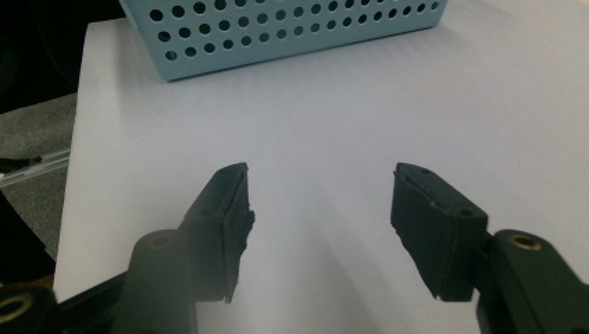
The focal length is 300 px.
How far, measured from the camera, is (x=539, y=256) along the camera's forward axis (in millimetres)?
60

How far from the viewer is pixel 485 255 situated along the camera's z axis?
68mm

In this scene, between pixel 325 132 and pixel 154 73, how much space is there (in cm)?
16.4

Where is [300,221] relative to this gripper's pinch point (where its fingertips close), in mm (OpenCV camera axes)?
(-5, 24, 54)

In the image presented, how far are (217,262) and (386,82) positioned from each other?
0.217m

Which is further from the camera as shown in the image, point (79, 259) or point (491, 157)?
point (491, 157)

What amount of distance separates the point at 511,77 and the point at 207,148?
247mm

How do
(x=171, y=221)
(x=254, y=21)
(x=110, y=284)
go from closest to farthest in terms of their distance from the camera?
(x=110, y=284) → (x=171, y=221) → (x=254, y=21)

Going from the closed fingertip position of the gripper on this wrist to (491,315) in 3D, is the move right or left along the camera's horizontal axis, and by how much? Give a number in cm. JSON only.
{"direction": "right", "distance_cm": 3.3}

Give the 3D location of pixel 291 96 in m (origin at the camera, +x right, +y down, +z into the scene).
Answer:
(-0.002, -0.054, 0.236)

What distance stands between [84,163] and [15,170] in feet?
4.164

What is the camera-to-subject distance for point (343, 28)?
26.6 cm

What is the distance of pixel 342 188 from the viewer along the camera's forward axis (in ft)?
0.588

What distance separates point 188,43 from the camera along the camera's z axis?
0.757 feet

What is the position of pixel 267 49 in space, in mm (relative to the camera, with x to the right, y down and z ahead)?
(-23, -100, 257)

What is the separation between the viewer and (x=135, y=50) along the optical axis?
0.943ft

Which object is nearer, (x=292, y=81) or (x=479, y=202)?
(x=479, y=202)

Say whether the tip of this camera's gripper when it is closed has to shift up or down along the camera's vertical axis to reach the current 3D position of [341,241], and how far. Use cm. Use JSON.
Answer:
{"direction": "down", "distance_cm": 3.3}

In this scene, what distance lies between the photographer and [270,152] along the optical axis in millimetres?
200

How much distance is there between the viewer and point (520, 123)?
21.0 cm

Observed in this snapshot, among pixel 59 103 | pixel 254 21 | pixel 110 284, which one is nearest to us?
pixel 110 284

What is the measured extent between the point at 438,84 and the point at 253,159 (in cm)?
16.1

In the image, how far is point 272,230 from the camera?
0.535 feet

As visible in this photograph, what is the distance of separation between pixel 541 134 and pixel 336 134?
138 millimetres

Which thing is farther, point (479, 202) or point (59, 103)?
point (59, 103)

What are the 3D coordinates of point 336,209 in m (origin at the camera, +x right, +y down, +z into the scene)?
(0.024, 0.024, 0.170)

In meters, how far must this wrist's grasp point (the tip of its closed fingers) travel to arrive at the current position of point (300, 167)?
0.078
